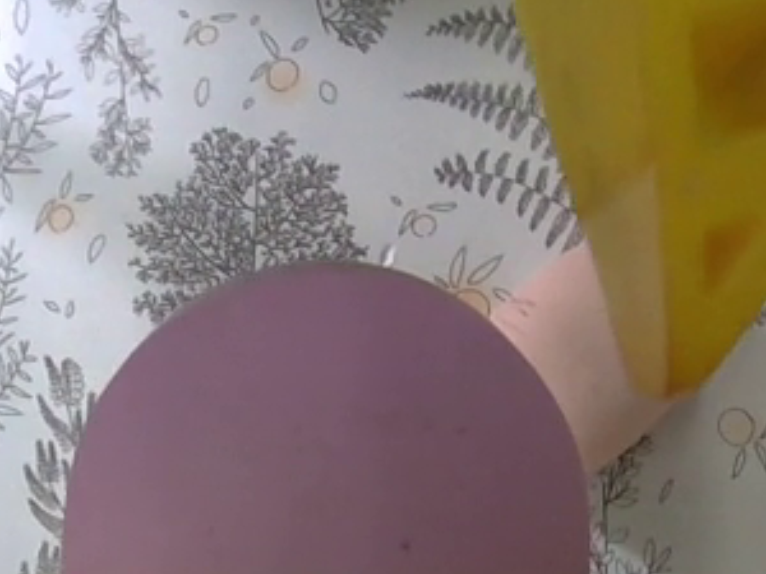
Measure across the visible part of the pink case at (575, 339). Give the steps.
Actual size ≈ 4.2 cm
Edge pixels: (536, 276), (638, 438)
Size in pixels = √((638 - 536)² + (438 - 276)²) = 191 px
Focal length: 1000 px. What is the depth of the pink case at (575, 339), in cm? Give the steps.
Distance from the camera = focal length · actual size / size in pixels = 1000 · 4.2 / 191 = 22.0 cm
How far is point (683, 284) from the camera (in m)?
0.083
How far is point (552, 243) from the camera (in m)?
0.243
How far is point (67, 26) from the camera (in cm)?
28.5
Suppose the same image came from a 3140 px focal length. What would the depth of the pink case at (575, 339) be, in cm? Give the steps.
Distance from the camera = focal length · actual size / size in pixels = 3140 · 4.2 / 191 = 69.0 cm
